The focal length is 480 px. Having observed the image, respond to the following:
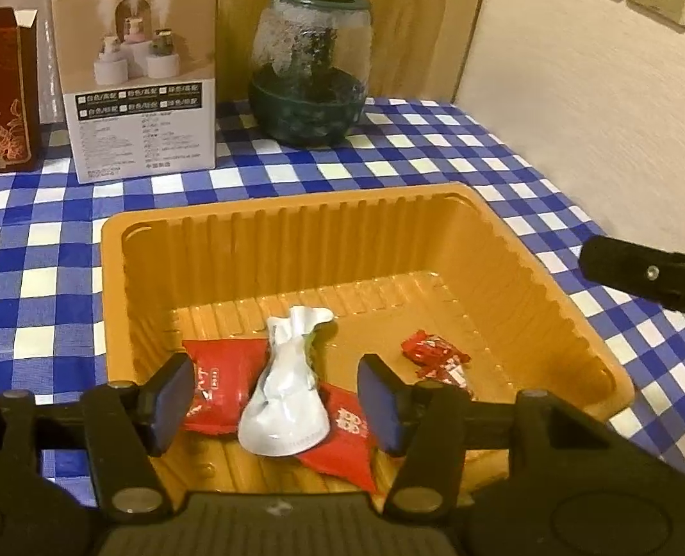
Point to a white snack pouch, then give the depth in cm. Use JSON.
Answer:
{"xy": [288, 393], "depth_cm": 24.5}

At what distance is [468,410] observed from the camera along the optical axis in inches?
3.86

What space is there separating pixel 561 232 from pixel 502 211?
0.235 ft

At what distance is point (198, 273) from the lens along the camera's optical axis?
301mm

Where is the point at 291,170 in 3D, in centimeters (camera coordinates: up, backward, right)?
(10.5, -45.6, -4.9)

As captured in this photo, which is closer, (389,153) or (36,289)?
(36,289)

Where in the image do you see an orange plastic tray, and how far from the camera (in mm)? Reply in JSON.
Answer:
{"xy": [419, 239], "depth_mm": 364}

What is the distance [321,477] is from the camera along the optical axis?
240 mm

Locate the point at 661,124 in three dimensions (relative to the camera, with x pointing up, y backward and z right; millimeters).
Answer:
(150, -402, 342)

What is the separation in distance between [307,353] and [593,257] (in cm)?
16.2

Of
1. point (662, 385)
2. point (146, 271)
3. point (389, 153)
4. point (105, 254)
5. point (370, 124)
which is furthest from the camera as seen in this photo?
point (370, 124)

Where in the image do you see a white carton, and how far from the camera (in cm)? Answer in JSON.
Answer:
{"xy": [140, 73], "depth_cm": 33.8}

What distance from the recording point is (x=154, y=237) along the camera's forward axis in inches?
10.85

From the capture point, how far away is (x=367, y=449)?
23.4cm

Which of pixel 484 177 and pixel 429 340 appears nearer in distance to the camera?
pixel 429 340

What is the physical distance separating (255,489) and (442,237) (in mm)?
233

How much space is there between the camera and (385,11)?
1.758 ft

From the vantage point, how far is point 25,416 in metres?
0.074

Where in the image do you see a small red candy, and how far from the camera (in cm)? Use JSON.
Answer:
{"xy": [435, 358], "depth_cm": 30.1}

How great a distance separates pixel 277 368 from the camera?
25.8cm

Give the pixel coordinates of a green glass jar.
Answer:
(310,66)

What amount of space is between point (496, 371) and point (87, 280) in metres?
0.298
